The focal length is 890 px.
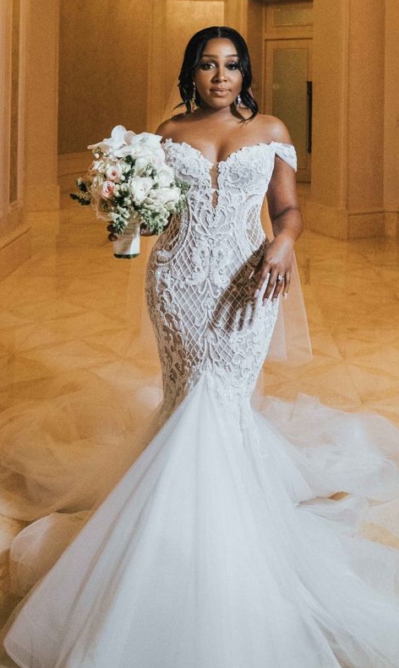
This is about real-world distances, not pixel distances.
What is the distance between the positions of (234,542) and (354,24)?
8.73 metres

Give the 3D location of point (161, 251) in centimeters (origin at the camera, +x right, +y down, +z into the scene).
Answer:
(-12, -26, 277)

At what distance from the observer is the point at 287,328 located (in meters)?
3.53

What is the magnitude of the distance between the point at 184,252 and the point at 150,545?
0.91m

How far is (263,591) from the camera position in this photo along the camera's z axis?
7.39 feet

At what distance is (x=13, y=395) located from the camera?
15.3 ft

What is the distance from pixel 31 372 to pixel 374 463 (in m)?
2.24

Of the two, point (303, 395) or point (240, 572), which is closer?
point (240, 572)

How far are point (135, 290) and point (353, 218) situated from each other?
704cm

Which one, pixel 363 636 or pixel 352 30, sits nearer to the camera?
pixel 363 636

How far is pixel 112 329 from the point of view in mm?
6080

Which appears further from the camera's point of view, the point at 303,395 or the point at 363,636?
the point at 303,395

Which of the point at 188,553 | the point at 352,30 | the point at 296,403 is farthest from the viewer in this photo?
the point at 352,30

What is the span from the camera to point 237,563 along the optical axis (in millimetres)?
2264

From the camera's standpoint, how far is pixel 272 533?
2.44m

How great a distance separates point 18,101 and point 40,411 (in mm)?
4811

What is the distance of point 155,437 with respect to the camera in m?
2.51

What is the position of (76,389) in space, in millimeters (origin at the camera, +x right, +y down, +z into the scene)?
(-654, 296, 4737)

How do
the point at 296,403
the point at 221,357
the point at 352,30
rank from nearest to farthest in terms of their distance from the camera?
the point at 221,357, the point at 296,403, the point at 352,30

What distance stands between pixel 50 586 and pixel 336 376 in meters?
3.04

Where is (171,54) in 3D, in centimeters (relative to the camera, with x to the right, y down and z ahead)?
(-47, -469, 1480)

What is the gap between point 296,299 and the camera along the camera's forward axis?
3.45m

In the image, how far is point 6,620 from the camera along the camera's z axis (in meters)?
2.56
